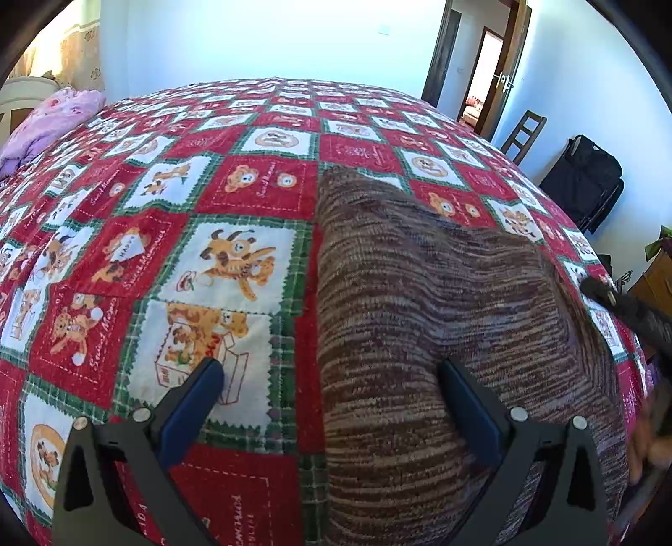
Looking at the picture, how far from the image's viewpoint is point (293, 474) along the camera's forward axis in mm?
78

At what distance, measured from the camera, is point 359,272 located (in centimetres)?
10.1

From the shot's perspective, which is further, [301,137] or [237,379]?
[301,137]

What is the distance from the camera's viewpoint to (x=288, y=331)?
0.12m

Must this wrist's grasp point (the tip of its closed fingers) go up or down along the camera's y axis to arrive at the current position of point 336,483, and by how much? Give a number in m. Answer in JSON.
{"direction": "down", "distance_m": 0.030}

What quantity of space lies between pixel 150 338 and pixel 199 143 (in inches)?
9.30

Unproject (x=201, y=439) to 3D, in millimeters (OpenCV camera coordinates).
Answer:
(-50, 60, 79)

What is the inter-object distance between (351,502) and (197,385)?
0.07 metres

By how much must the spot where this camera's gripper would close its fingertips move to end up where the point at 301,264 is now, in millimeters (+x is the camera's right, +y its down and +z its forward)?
(-15, -47, 12)

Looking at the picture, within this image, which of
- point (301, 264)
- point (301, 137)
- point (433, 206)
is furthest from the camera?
point (301, 137)

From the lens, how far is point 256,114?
311 millimetres

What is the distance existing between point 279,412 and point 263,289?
0.06 meters

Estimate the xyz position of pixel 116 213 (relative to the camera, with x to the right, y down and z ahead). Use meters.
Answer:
(-0.177, -0.062, 0.154)

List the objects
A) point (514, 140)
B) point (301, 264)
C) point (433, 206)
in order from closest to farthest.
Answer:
point (301, 264) → point (433, 206) → point (514, 140)

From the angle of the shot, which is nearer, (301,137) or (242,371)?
(242,371)

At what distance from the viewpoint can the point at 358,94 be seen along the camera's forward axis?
1.802ft

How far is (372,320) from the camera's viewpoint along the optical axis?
0.09 meters

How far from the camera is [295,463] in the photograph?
0.08m

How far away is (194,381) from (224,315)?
0.136ft

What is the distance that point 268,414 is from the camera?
91 millimetres

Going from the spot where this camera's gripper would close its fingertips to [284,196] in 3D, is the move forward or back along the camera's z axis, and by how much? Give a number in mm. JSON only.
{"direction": "forward", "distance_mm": 50}

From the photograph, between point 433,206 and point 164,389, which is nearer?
point 164,389

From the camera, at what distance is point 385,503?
5.6cm

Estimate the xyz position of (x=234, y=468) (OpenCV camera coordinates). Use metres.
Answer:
(-0.036, 0.069, 0.075)

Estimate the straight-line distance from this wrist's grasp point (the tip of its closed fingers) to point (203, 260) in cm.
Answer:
8.7
